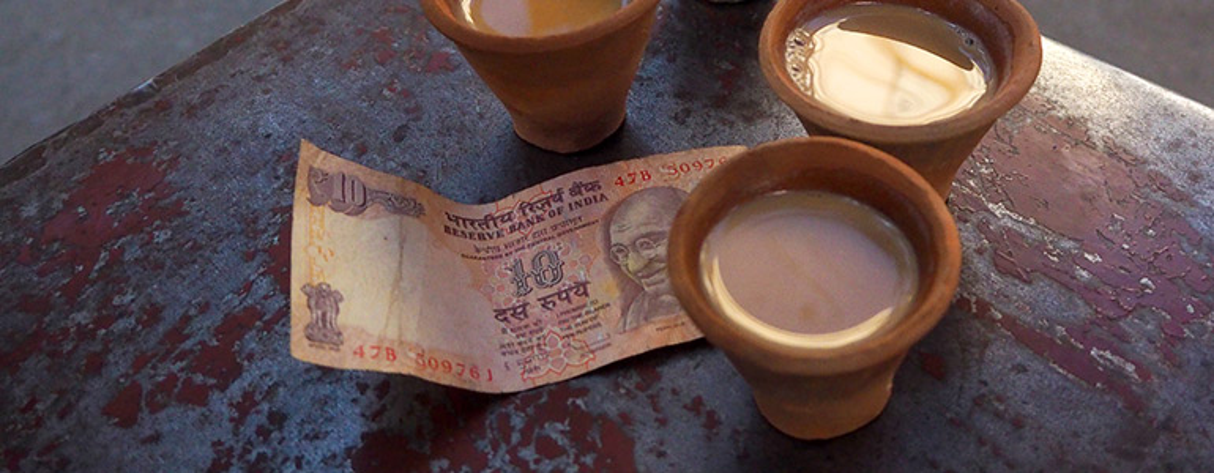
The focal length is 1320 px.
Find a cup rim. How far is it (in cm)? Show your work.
Location: (812, 355)
Edge pixels: (667, 270), (957, 264)
Size in the image = sqrt((957 - 667)^2 + (270 - 264)^2) = 290 px
Real size ≈ 6.5 cm
Distance from the camera = focal length * real size / size in the image = 1320 * 6.5 / 290 = 29.6 cm
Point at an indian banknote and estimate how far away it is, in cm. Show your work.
Location: (486, 271)
Edge pixels: (294, 281), (662, 262)
Size in the image = sqrt((662 - 294)^2 + (281 - 262)^2) = 368 px
Real size ≈ 10.3 cm
Distance from the camera = focal length * real size / size in the image = 1320 * 10.3 / 368 = 36.9 cm
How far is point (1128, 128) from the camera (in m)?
0.382
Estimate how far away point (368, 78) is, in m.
0.432
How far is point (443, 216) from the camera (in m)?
0.382
